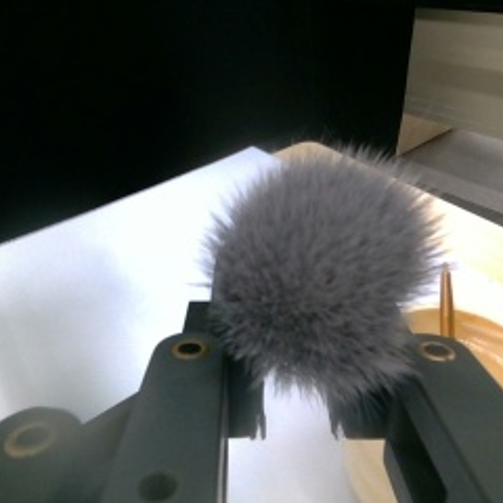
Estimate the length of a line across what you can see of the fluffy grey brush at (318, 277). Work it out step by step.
Real span: about 3.5 cm
Endpoints: (212, 277), (430, 277)
Span in pixels = 430 - 212 = 218 px
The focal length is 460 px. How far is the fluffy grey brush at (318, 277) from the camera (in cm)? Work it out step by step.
Depth = focal length * real span / span in pixels = 460 * 3.5 / 218 = 7.4 cm
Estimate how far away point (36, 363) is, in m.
0.388
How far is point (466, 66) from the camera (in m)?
1.449
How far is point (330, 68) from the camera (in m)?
1.307
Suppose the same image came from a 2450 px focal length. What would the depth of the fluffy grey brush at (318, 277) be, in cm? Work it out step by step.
Depth = focal length * real span / span in pixels = 2450 * 3.5 / 218 = 39.3 cm
